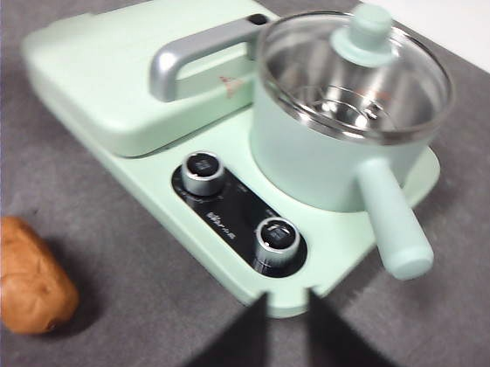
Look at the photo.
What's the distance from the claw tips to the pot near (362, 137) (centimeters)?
17.5
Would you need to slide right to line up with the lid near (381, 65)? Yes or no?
Yes.
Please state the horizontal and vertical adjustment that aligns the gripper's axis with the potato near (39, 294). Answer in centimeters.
left 16.6; down 7.8
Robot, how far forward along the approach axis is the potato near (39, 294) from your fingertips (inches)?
4.8
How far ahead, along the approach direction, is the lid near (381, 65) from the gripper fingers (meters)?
0.204
